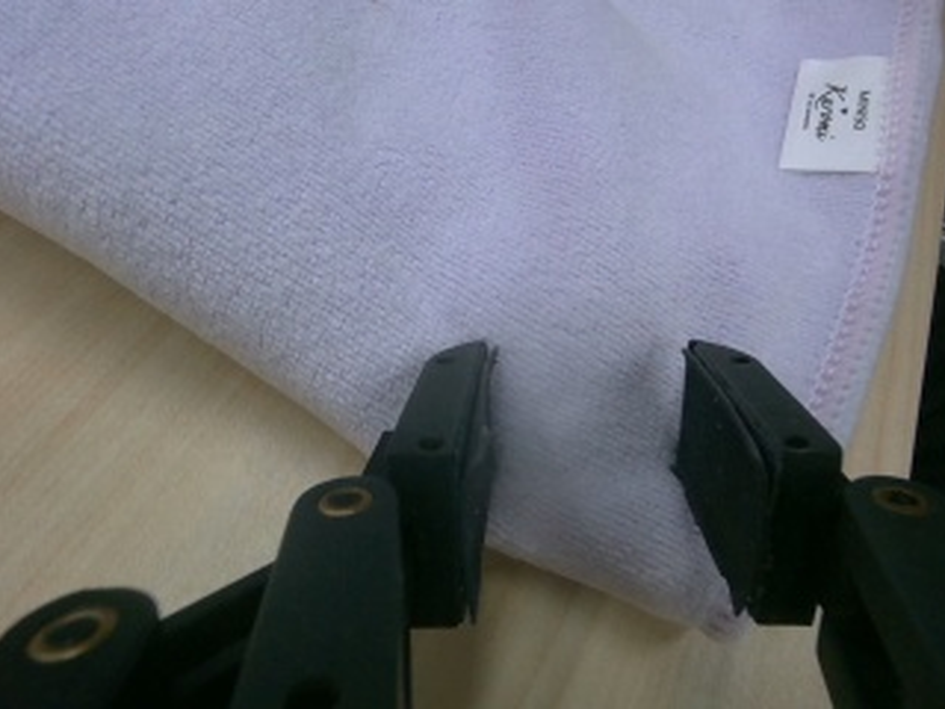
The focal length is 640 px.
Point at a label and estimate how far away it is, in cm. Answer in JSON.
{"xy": [819, 143], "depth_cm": 16.8}
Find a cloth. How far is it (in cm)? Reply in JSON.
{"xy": [379, 181], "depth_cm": 11.4}
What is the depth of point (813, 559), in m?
0.073
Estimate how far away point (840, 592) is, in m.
0.069
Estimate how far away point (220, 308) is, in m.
0.100
